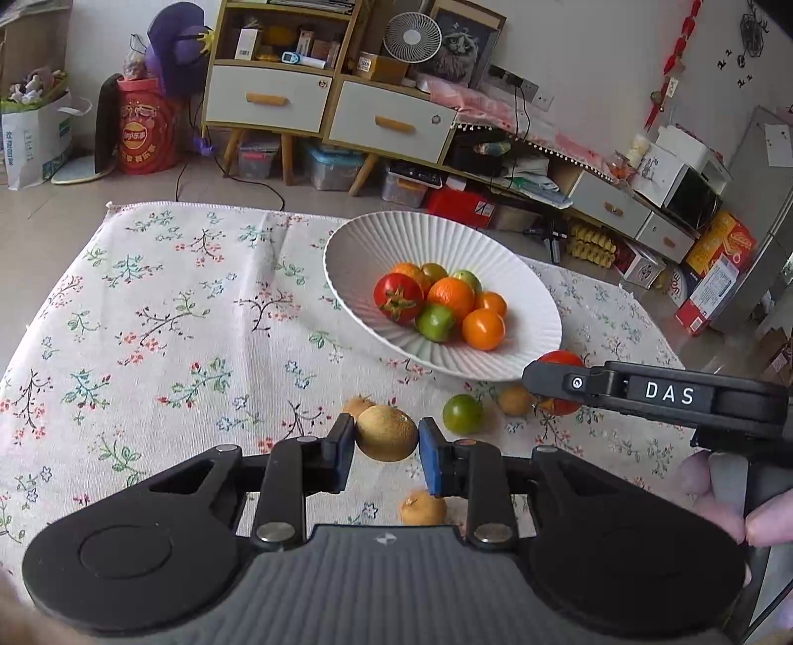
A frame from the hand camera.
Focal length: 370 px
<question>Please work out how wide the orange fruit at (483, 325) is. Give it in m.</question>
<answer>~0.032 m</answer>
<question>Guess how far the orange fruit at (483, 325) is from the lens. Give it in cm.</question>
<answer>~26.3 cm</answer>
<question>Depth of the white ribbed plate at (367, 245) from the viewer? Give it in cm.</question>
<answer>~31.8 cm</answer>
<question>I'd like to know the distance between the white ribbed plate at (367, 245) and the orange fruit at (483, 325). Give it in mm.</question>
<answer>~126 mm</answer>
